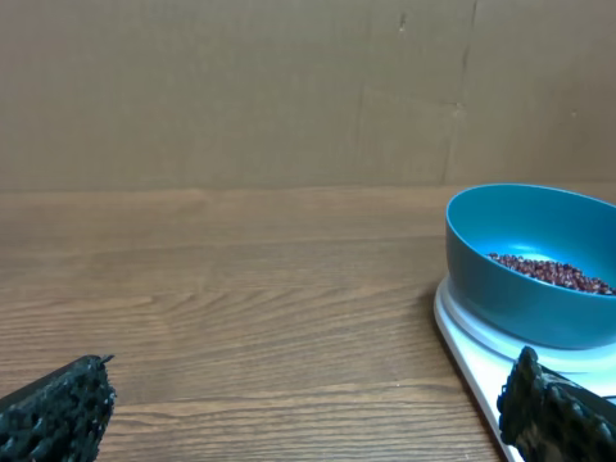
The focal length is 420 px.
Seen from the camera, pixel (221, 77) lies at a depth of 546 millimetres.
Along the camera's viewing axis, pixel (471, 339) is 319 millimetres out.
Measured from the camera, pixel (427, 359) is 330 millimetres away.
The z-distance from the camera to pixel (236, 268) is 431 millimetres.
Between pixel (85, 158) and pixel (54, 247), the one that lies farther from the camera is pixel (85, 158).
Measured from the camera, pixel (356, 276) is 426 millimetres away.
